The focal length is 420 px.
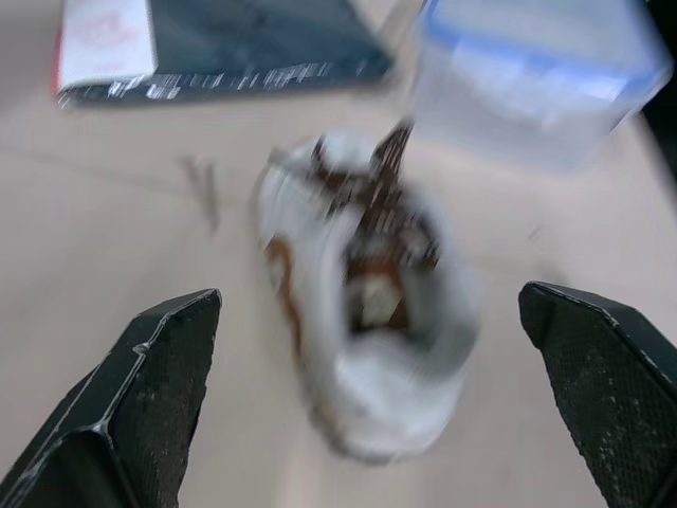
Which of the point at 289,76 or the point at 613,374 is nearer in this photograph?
the point at 613,374

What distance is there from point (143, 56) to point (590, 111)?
278 millimetres

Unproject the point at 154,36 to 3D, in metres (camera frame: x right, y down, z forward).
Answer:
(-0.127, -0.158, 0.290)

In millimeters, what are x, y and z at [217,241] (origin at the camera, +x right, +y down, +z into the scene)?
(-62, -9, 220)

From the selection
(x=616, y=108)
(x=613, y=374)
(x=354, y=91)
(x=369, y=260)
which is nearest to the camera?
(x=613, y=374)

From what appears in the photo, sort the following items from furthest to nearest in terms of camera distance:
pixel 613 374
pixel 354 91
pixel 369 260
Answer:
pixel 354 91, pixel 369 260, pixel 613 374

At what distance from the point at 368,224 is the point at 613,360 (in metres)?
0.084

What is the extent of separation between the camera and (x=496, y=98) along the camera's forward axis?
0.228 meters

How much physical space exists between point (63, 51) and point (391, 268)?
0.273m

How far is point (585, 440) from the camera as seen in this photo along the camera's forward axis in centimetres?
7.9

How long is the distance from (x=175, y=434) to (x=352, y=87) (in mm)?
282

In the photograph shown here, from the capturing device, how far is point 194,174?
25.1 centimetres

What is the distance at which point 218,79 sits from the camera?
27.1 centimetres

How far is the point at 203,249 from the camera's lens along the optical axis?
0.216m

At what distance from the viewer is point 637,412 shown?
66 millimetres

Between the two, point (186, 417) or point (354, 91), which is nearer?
point (186, 417)

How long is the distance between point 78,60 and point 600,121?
318 mm

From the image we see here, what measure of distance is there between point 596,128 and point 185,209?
23.4 cm

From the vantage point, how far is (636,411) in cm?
6.6

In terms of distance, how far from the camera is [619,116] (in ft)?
0.726

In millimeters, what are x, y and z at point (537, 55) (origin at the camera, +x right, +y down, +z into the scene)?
(109, -110, 219)

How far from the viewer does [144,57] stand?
0.276m

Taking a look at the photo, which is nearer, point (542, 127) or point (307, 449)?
point (307, 449)
